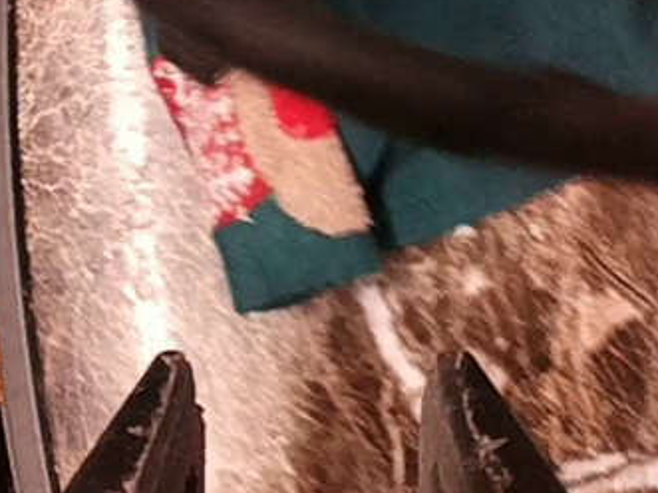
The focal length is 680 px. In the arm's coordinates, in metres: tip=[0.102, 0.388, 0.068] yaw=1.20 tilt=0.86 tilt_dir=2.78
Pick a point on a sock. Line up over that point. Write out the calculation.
Sock: pixel (545, 8)
Going straight down, the gripper lands at: (320, 362)
Offset right in the image: about 0.054 m
Offset up in the image: about 0.080 m
Image right, in the arm's axes = (cos(yaw), sin(yaw)) = (cos(1.20), sin(1.20)) = (0.362, 0.932)
Image up, in the arm's axes = (-sin(yaw), cos(yaw)) = (-0.932, 0.362)
Move = offset right * image right + offset up * image up = 0.054 * (0.362, 0.932) + 0.080 * (-0.932, 0.362) = (-0.055, 0.079) m
Target = tip + move = (0.102, 0.388) + (-0.055, 0.079) = (0.047, 0.467) m
Distance to move = sqrt((-0.055)^2 + 0.079^2) = 0.096 m
Already lined up (within 0.02 m)? 0.096 >= 0.02, so no
